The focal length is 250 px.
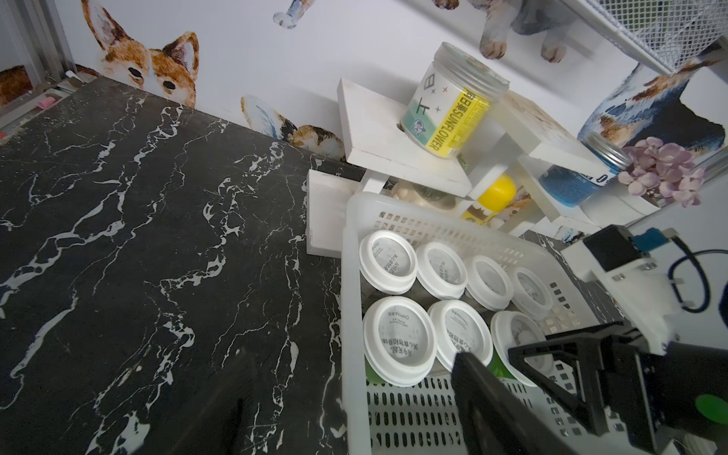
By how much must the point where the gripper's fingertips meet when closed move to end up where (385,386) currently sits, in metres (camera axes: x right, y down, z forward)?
(0.032, 0.114, 0.176)

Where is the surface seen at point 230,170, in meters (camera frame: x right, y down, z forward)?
(-0.186, -0.072, 0.377)

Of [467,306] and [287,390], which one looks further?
[467,306]

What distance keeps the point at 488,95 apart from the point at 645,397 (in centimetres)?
25.5

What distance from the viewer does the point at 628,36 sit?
276 millimetres

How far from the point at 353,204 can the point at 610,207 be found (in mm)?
377

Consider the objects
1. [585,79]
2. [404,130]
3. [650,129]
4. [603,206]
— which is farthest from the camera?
[650,129]

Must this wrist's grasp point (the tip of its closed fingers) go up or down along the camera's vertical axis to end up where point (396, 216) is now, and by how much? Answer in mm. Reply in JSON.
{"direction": "up", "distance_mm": 57}

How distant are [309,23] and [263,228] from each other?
28.7 cm

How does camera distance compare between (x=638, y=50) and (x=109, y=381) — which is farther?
(x=638, y=50)

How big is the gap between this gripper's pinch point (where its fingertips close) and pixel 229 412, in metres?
0.04

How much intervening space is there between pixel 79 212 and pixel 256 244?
0.17m

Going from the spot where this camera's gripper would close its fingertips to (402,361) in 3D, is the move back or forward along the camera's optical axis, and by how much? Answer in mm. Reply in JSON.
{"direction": "forward", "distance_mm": 123}

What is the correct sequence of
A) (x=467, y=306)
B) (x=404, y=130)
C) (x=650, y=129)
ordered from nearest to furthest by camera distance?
(x=467, y=306) → (x=404, y=130) → (x=650, y=129)

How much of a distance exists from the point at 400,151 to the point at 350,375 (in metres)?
0.20

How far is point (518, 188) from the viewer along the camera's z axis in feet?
1.40

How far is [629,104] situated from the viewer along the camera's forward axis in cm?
46.3

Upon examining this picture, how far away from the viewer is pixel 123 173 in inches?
12.06

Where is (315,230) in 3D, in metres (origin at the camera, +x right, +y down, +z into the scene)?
(-0.057, 0.011, 0.354)

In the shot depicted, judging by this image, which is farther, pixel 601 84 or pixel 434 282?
pixel 601 84

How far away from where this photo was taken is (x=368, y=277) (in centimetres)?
25.9

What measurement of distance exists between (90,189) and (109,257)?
9.1 cm

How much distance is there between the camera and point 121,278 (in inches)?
9.50

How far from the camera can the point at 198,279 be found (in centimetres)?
26.8

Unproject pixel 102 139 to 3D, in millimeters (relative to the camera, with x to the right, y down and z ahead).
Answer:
(-323, -99, 324)

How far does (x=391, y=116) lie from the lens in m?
0.32

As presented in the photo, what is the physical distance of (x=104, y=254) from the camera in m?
0.25
